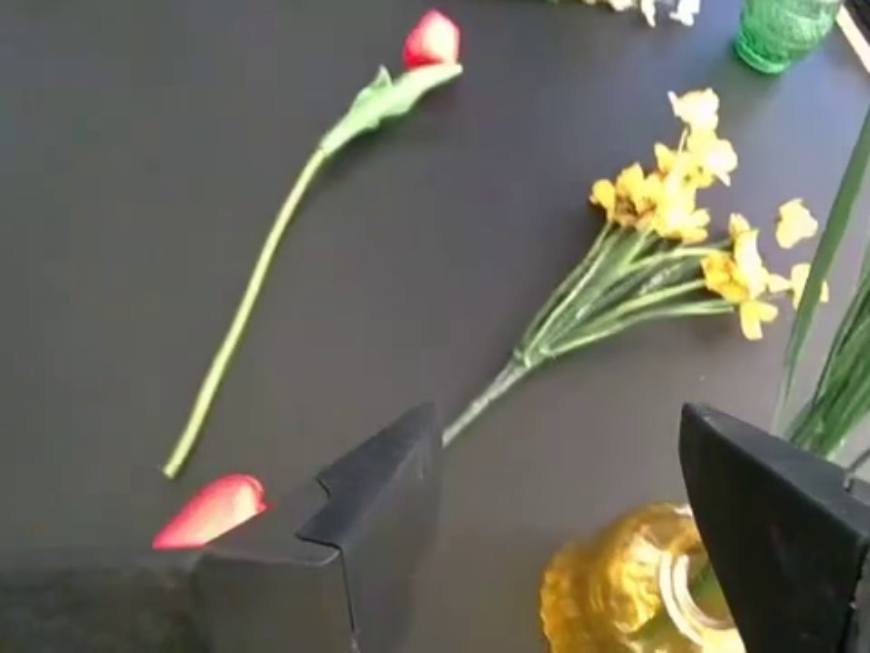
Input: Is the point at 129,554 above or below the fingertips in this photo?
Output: below
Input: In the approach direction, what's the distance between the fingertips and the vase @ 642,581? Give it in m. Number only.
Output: 0.054
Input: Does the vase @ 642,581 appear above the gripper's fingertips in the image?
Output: no
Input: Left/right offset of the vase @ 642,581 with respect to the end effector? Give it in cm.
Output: right by 2.9
